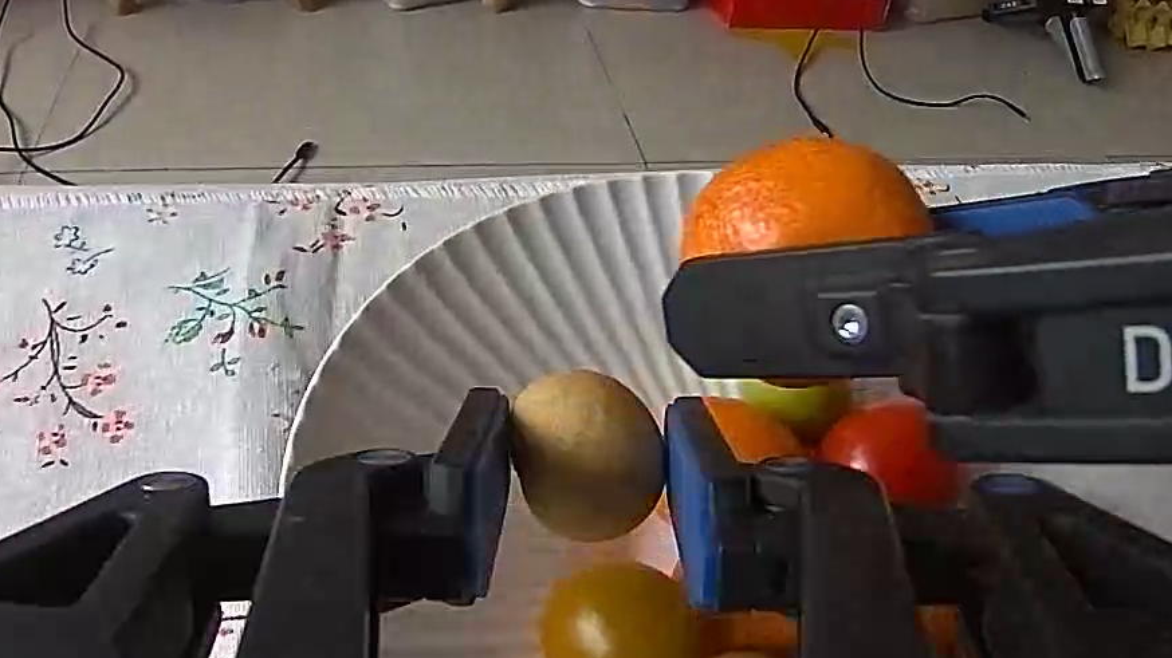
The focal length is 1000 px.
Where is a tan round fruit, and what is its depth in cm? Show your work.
Position in the image: (588, 446)
Endpoints: (588, 370), (588, 540)
Apparent span = 540 - 370 = 170 px
Real span: about 2.6 cm
Depth = focal length * real span / apparent span = 1000 * 2.6 / 170 = 15.3 cm
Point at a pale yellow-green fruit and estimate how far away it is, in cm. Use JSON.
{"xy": [789, 410], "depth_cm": 21.6}
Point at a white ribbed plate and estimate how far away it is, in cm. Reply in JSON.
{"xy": [558, 284], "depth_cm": 24.3}
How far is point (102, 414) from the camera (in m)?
0.23
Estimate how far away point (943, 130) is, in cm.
107.9
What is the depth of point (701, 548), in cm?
10.5
